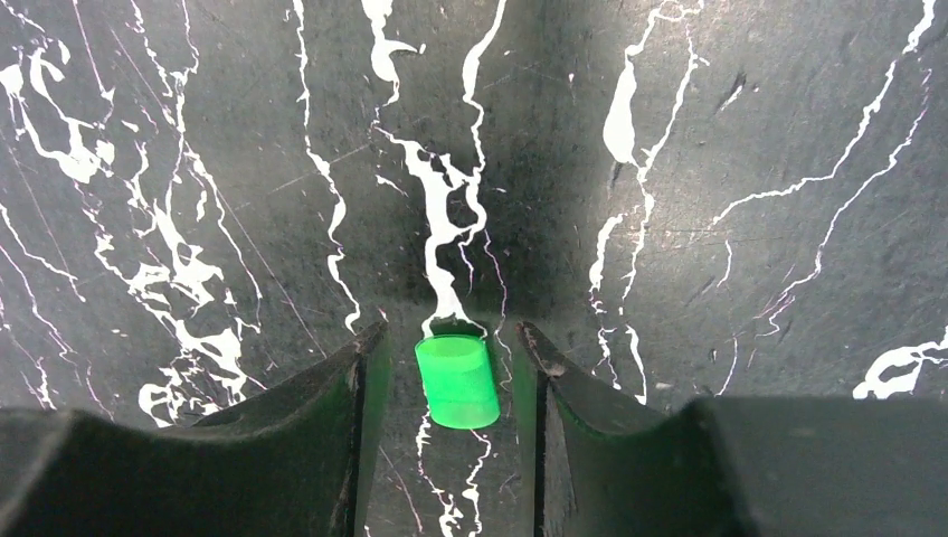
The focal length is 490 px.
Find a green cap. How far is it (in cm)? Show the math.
Location: (452, 355)
Opposite edges: (447, 335), (467, 427)
Apparent size = √((467 − 447)² + (427 − 335)²) = 94 px
Physical size ≈ 3.4 cm
Depth = focal length × physical size / apparent size = 490 × 3.4 / 94 = 17.7 cm
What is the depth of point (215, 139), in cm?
15.6
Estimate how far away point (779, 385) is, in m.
0.17
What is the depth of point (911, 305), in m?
0.15
